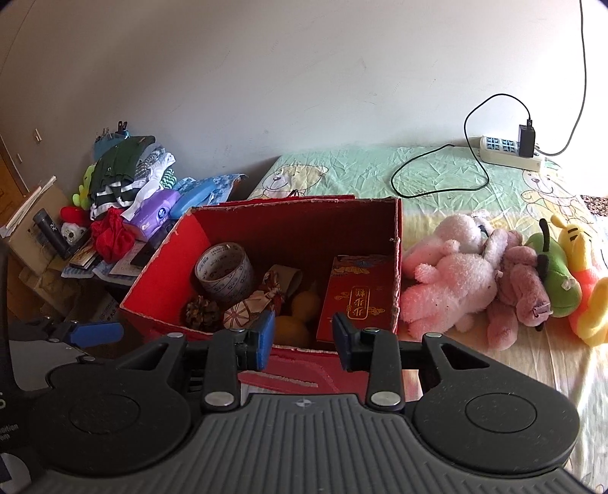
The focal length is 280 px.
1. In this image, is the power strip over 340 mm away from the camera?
Yes
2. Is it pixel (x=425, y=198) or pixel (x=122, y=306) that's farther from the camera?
Comparing pixel (x=425, y=198) with pixel (x=122, y=306), the object at greater depth is pixel (x=425, y=198).
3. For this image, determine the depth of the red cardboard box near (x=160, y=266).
From where the picture was taken, the red cardboard box near (x=160, y=266) is about 331 mm away.
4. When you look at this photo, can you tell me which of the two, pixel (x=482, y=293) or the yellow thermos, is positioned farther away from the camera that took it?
I can't see the yellow thermos here.
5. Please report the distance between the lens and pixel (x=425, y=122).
The distance between the lens and pixel (x=425, y=122) is 601 mm.
